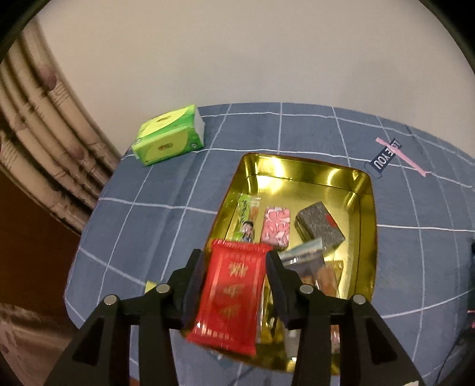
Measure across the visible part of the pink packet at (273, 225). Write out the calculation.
Physical size ≈ 3.1 cm
Edges: (263, 224), (290, 228)
Size in the image = √((290 − 263)² + (228 − 224)²) = 27 px
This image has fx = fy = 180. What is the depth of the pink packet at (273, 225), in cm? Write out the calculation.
Distance from the camera = focal length × physical size ÷ size in the image = 180 × 3.1 ÷ 27 = 20.7 cm
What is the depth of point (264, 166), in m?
0.25
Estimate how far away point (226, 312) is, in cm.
13.7
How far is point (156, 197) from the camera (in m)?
0.30
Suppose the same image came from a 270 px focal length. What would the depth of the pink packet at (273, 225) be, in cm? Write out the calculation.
Distance from the camera = focal length × physical size ÷ size in the image = 270 × 3.1 ÷ 27 = 31.0 cm
